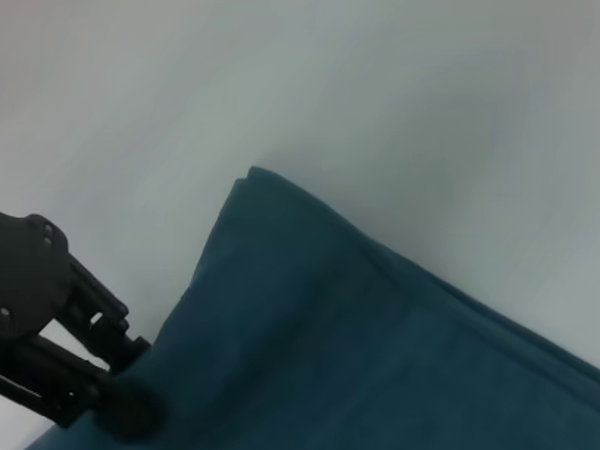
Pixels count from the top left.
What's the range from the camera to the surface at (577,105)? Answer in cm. 39.2
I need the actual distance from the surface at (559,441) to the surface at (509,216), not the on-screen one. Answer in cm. 9.8
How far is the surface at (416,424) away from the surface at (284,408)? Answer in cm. 5.4
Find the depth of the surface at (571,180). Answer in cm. 37.4
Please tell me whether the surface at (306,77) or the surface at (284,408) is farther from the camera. surface at (306,77)
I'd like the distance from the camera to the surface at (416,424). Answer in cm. 33.9
